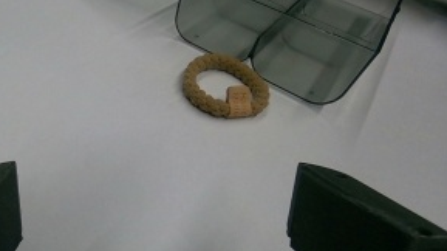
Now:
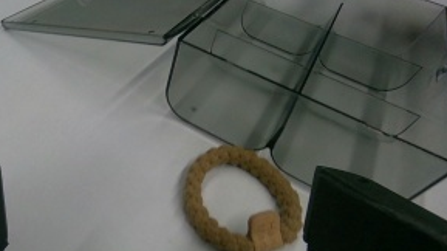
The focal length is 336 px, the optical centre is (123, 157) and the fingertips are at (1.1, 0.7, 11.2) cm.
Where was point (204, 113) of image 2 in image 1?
[204, 34]
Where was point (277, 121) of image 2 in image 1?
[255, 33]
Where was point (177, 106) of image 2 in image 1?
[185, 32]
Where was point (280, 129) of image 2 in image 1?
[258, 39]
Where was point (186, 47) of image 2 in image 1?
out of view
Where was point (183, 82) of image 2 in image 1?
[191, 14]
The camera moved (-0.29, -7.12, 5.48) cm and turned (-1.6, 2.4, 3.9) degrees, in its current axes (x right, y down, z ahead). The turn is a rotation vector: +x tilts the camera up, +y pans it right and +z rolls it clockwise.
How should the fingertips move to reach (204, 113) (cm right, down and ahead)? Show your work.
Match in image 1: (204, 34)
Lens distortion: small
Without the rotation = (204, 34) rotated by (1.6, -2.4, -3.9) degrees = (181, 20)
Shift in y = 20 − 113 = -93 px
Pixels from centre = 20 − 157 = -137 px
Depth = (focal length × move down − pixels from centre × move ahead) / shift = (336 × (-7.12) − (-137) × 5.48) / (-93) = (-2392.32 − (-750.76)) / (-93) = -1641.56 / (-93) = 17.7 cm
Right of the camera = (x − centre x) × depth / focal length = (204 − 123) × 17.7 / 336 = 4.3 cm
Down from the camera = (y − centre y) × depth / focal length = (113 − 157) × 17.7 / 336 = -2.3 cm
From the fingertips = (right, down, depth) − fingertips = (4.3, -2.3, 17.7) − (1.1, 0.7, 11.2) = (3.2, -3.0, 6.5) cm
Between the fingers? no
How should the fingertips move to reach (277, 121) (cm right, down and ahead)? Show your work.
Match in image 1: (255, 33)
Lens distortion: small
Without the rotation = (255, 33) rotated by (1.6, -2.4, -3.9) degrees = (231, 16)
Shift in y = 16 − 121 = -105 px
Pixels from centre = 16 − 157 = -141 px
Depth = (focal length × move down − pixels from centre × move ahead) / shift = (336 × (-7.12) − (-141) × 5.48) / (-105) = (-2392.32 − (-772.68)) / (-105) = -1619.64 / (-105) = 15.4 cm
Right of the camera = (x − centre x) × depth / focal length = (277 − 123) × 15.4 / 336 = 7.1 cm
Down from the camera = (y − centre y) × depth / focal length = (121 − 157) × 15.4 / 336 = -1.6 cm
From the fingertips = (right, down, depth) − fingertips = (7.1, -1.6, 15.4) − (1.1, 0.7, 11.2) = (6.0, -2.3, 4.2) cm
Between the fingers? no
